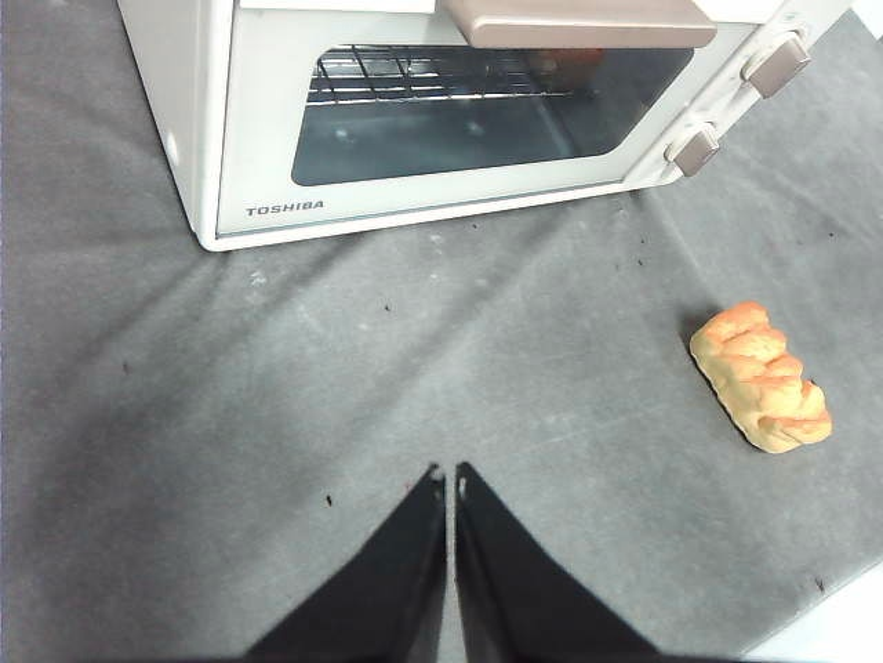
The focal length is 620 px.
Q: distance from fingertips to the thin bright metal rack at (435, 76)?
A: About 39.3 cm
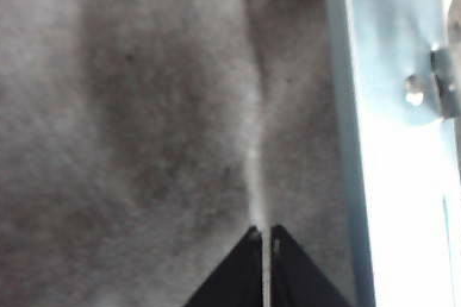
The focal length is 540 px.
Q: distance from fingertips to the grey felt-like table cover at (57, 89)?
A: About 5.8 cm
